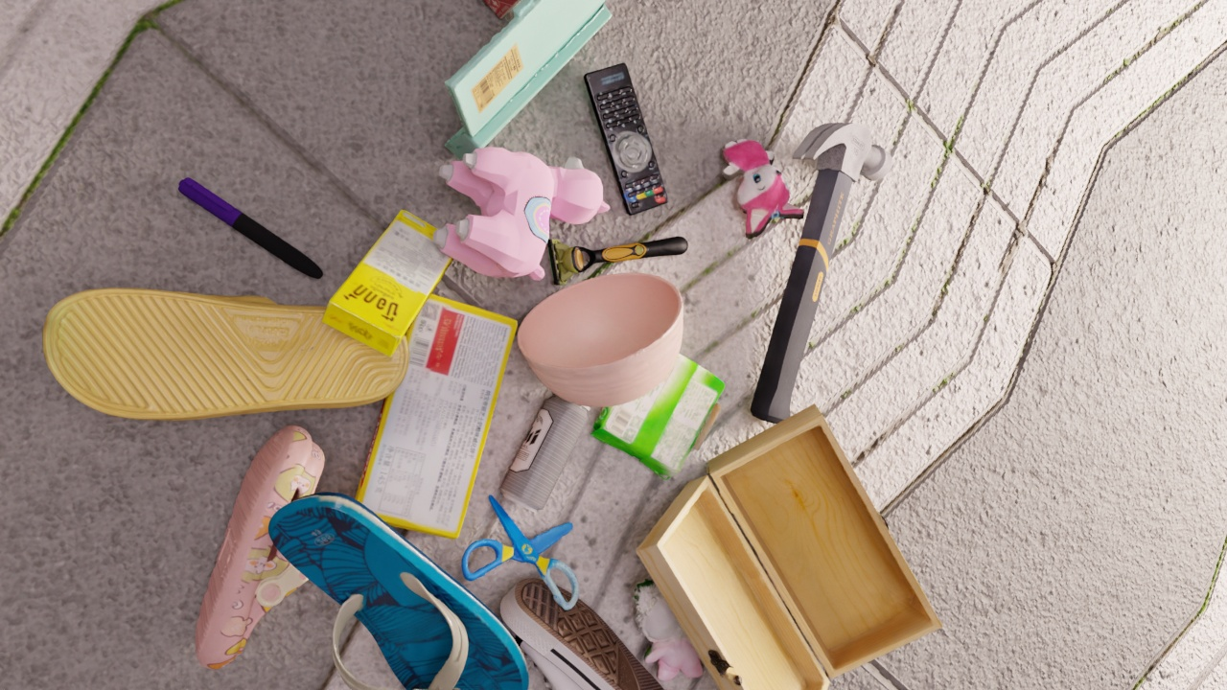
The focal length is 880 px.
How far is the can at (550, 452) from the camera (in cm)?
80.2
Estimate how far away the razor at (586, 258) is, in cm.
84.8
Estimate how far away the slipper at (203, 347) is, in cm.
70.5
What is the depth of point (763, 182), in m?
0.86
